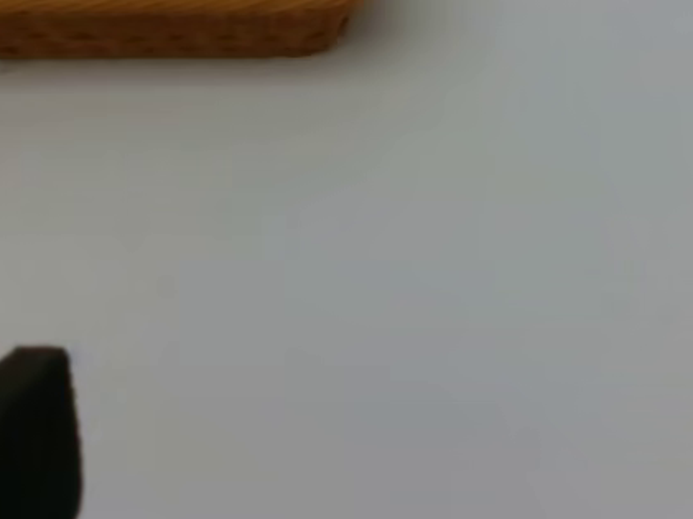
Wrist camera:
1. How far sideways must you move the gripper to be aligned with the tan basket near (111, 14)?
left by 13.9 centimeters
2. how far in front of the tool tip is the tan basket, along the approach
37.7 centimeters
